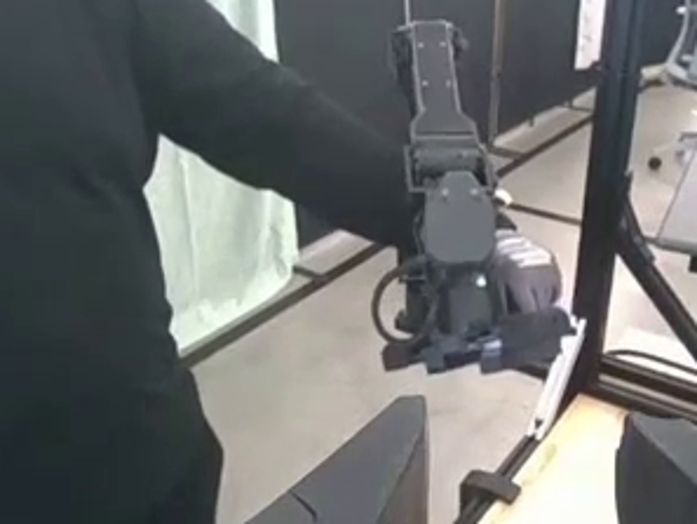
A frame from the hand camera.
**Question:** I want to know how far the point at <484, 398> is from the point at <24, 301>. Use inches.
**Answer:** About 76.1 inches, straight-line.

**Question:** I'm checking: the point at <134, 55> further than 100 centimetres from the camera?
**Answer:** no

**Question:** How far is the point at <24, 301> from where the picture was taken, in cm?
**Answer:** That's 54.5 centimetres.

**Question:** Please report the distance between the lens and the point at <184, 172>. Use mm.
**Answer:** The camera is 2558 millimetres from the point at <184, 172>.

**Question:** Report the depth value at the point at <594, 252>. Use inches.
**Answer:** The depth is 32.9 inches.

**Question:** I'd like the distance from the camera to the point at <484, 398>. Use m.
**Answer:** Its depth is about 2.326 metres.

